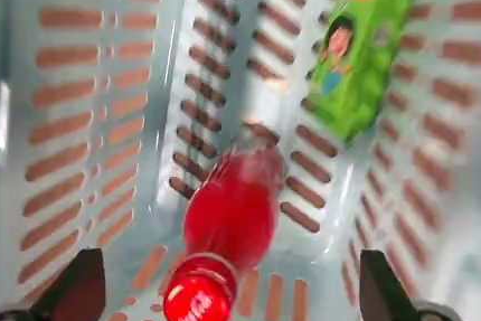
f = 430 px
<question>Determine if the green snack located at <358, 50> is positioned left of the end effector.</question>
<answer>no</answer>
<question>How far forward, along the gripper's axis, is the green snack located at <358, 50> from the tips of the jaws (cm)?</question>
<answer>13.2 cm</answer>
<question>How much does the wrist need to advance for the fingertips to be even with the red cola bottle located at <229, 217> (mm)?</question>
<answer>45 mm</answer>
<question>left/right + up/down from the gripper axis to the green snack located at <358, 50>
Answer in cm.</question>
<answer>7.2 cm right, 7.3 cm up</answer>
